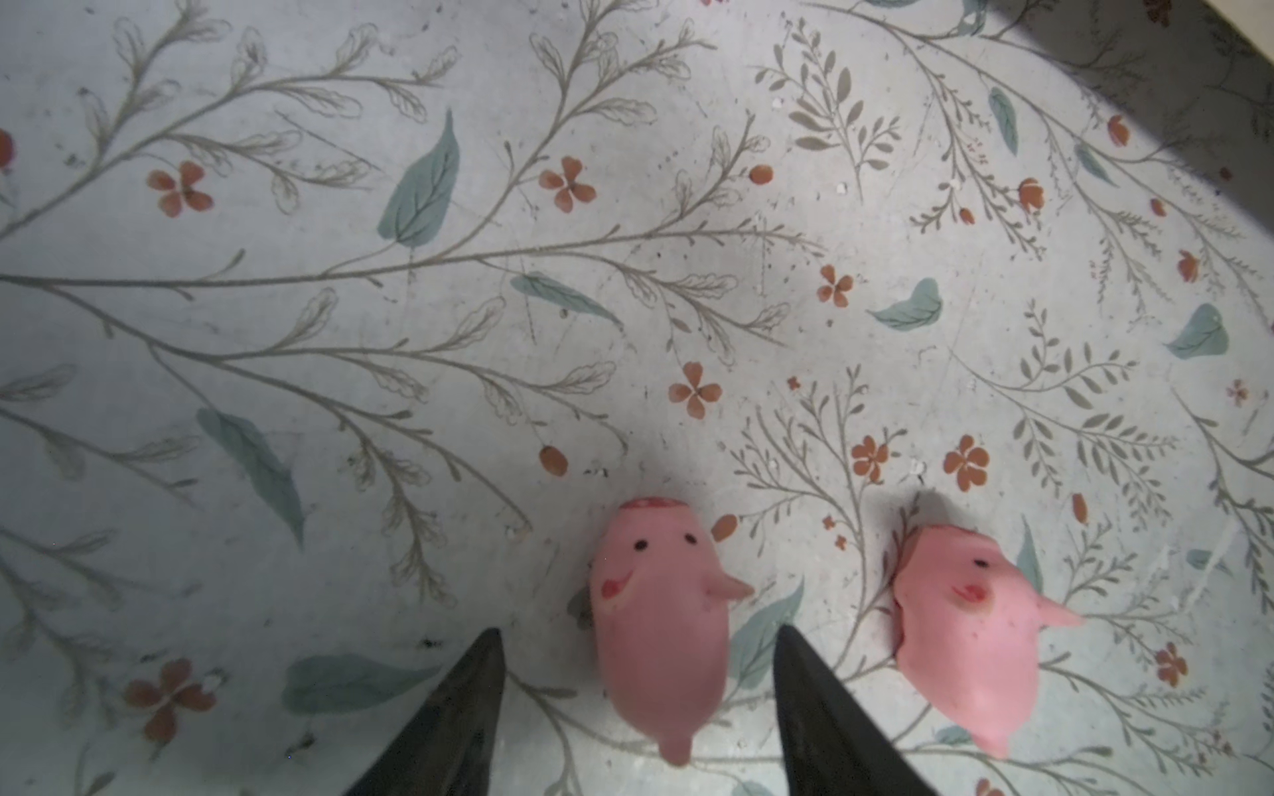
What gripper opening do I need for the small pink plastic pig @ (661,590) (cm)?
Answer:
~3.0 centimeters.
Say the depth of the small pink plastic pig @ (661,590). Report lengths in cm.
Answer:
~9.1 centimeters.
